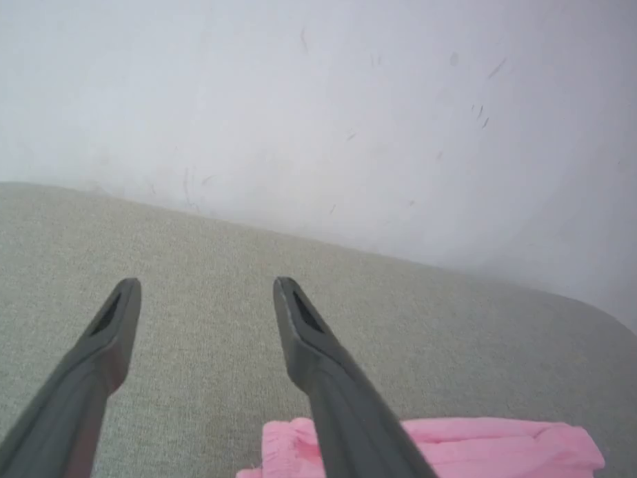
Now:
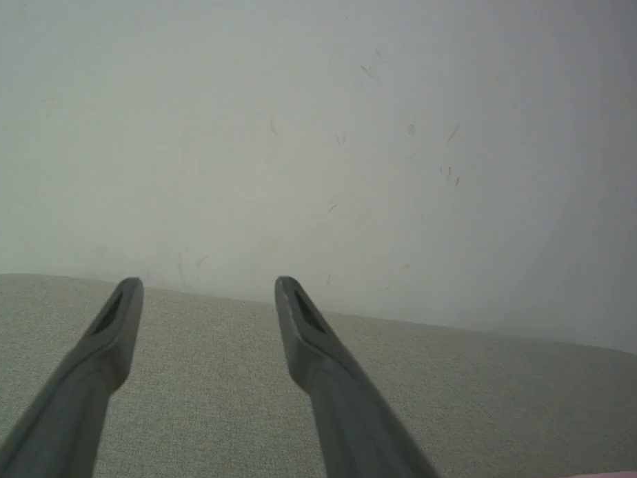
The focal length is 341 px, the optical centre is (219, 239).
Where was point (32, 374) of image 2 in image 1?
[52, 300]
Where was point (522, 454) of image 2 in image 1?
[474, 397]
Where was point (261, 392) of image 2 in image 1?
[261, 327]
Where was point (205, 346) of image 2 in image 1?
[211, 279]
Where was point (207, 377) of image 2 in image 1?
[213, 311]
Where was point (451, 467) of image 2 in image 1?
[413, 404]
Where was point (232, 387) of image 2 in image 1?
[235, 322]
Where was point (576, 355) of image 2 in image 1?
[544, 307]
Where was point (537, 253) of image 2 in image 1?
[539, 205]
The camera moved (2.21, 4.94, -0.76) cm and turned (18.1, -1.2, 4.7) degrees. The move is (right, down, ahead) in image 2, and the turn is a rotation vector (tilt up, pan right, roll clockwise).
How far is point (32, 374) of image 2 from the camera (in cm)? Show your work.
In image 1: (52, 300)
Lens distortion: small
Without the rotation = (52, 300) rotated by (-18.1, 1.2, -4.7) degrees = (52, 436)
Shift in y = 436 - 374 = 62 px
Pixels from centre = 436 - 239 = 197 px
Depth = (focal length * move down - pixels from centre * move ahead) / shift = (341 * 4.94 - 197 * (-0.76)) / 62 = (1684.54 - (-149.72)) / 62 = 1834.26 / 62 = 29.6 cm
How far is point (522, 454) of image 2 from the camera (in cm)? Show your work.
In image 1: (474, 397)
Lens distortion: too large to triangulate
Depth by eye ≈ 26.7 cm
